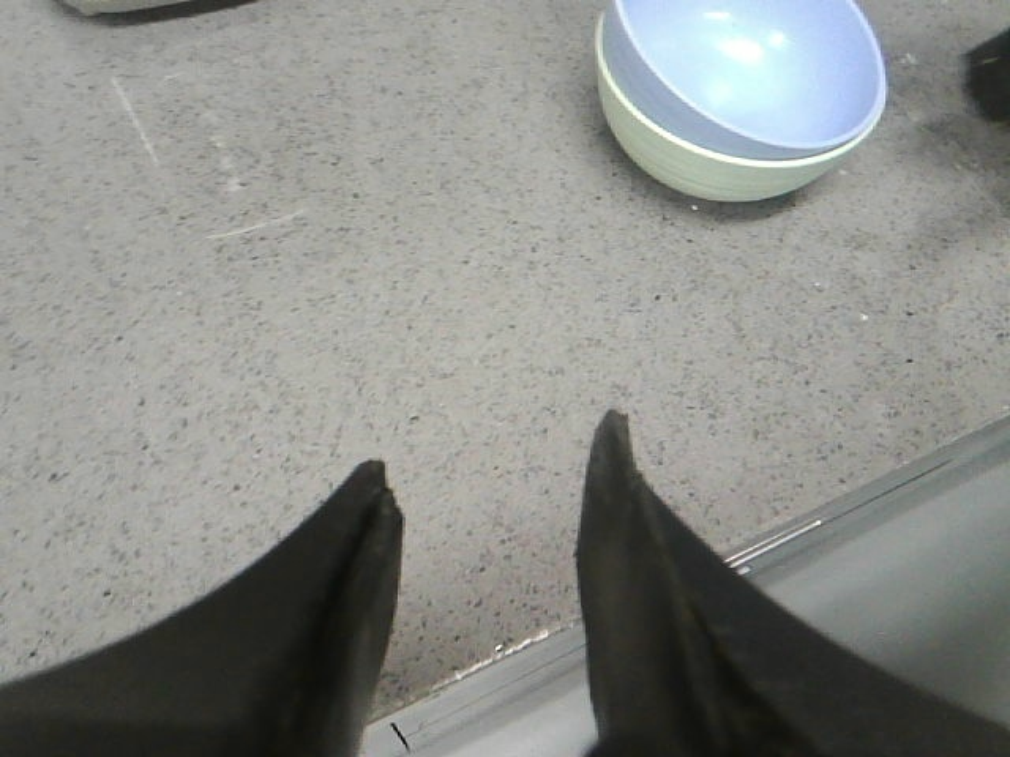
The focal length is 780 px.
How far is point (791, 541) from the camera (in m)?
0.30
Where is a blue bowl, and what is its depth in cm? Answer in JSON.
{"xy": [763, 79], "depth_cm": 40.8}
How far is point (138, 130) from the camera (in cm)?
38.2
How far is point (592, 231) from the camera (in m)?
0.37
